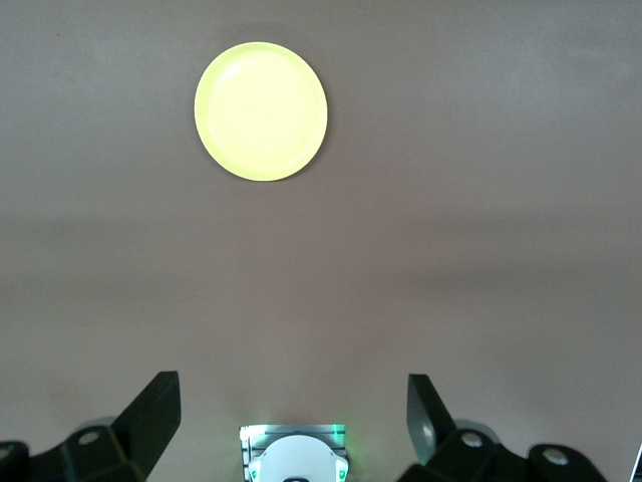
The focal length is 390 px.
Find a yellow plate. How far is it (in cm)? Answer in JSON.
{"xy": [259, 102], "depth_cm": 54.9}
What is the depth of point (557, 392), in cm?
70.5
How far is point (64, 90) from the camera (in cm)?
54.3
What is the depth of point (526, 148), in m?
0.576
